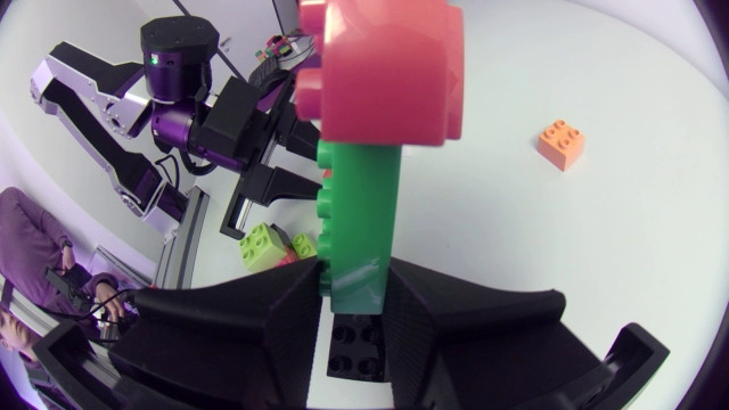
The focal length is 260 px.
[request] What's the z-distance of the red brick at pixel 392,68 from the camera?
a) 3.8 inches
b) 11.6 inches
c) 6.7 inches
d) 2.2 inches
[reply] d
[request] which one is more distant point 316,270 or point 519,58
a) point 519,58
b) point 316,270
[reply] a
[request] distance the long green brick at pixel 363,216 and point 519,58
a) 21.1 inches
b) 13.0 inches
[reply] b
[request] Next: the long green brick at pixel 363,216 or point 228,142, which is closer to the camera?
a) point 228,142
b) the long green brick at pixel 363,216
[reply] b
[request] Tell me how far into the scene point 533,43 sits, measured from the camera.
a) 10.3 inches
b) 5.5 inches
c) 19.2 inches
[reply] a
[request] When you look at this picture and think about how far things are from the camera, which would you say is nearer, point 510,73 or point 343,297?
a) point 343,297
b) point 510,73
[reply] a
